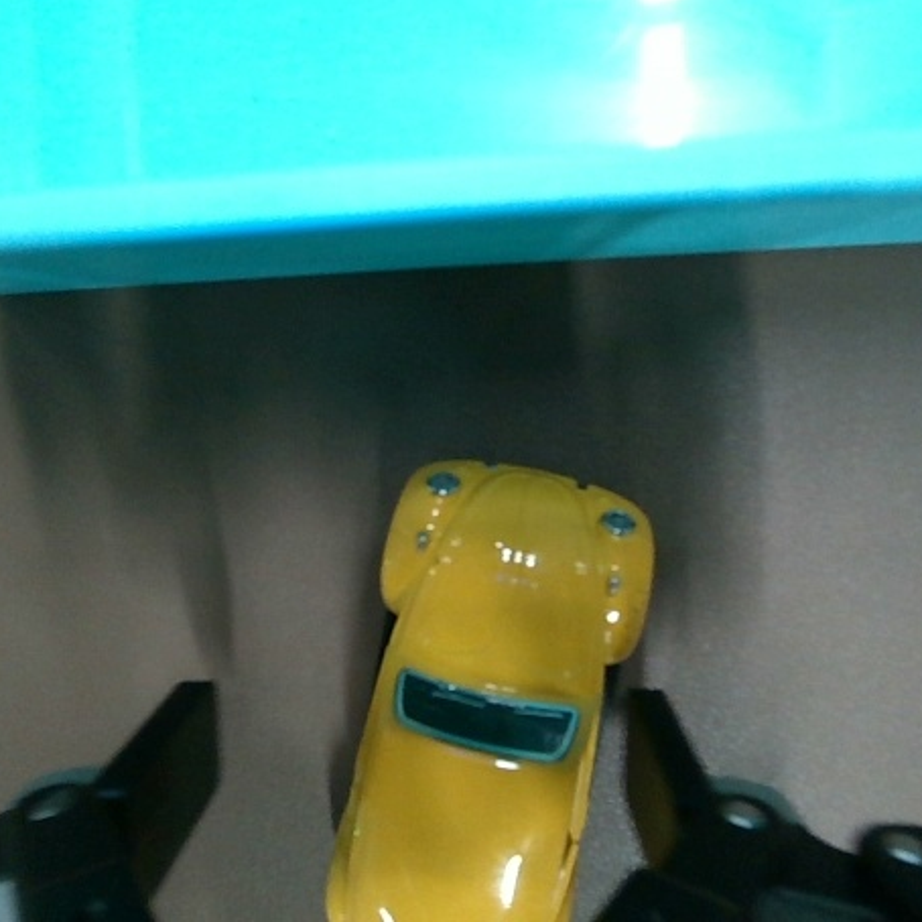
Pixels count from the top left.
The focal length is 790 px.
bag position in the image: Not in frame
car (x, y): 496,689
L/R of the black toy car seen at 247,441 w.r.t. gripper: Not visible
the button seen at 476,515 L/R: No button in view
